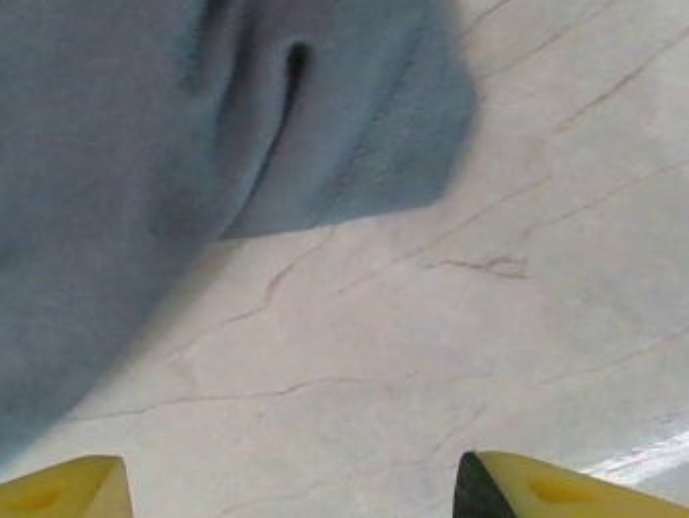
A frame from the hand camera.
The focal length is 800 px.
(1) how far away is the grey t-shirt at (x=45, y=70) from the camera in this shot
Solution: Approximately 174 millimetres
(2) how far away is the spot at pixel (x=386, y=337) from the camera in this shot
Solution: Approximately 182 millimetres
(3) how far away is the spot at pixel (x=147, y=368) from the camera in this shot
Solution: Approximately 201 millimetres
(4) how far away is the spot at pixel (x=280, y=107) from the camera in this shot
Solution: Approximately 168 millimetres
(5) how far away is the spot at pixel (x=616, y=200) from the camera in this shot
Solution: Approximately 162 millimetres
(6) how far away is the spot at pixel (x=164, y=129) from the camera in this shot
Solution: Approximately 171 millimetres
